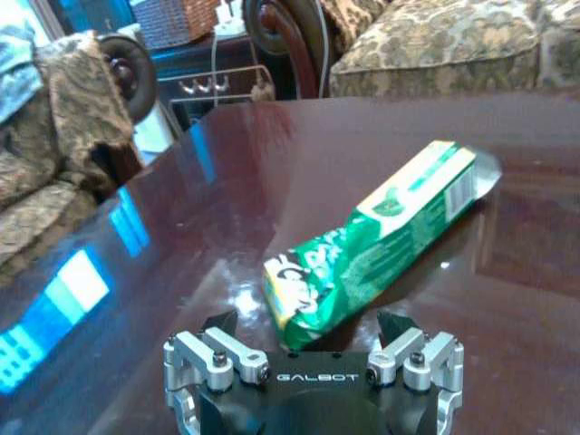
- What distance is the table at (227, 162) from the camera at? Tell me briefly. If it isn't there, say 'absent'.
- Approximately 0.492 meters.
- Find a green packet and give the pixel. If it isn't there, say 'absent'.
- (375, 245)
